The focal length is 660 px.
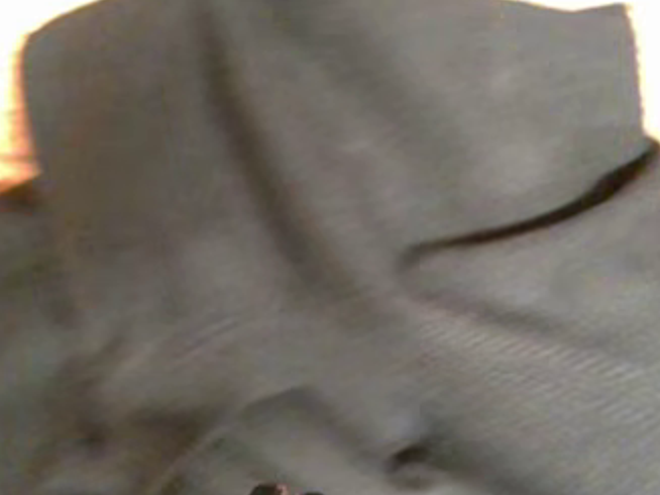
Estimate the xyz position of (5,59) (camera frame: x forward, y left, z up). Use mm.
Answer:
(179, 90, 52)

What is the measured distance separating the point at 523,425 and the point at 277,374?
0.060 m

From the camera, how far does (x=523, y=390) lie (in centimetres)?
16.0

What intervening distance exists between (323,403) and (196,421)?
31 mm

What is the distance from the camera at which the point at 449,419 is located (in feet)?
0.514

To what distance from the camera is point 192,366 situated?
0.502 feet

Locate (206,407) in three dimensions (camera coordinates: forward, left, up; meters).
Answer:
(0.152, 0.029, -0.038)

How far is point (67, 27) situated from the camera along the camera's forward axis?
174mm

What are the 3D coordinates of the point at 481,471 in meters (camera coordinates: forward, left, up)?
(0.156, -0.036, -0.054)

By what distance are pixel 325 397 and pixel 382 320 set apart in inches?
0.90

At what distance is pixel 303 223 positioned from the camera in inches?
6.39

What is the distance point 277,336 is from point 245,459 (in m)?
0.030

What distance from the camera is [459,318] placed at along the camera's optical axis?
16.2cm

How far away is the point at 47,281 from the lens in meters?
0.166

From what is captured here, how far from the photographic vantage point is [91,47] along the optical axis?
0.174 m

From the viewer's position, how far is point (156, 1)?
0.574 feet

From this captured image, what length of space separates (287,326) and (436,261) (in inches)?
1.61

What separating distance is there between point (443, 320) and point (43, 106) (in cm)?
11.8
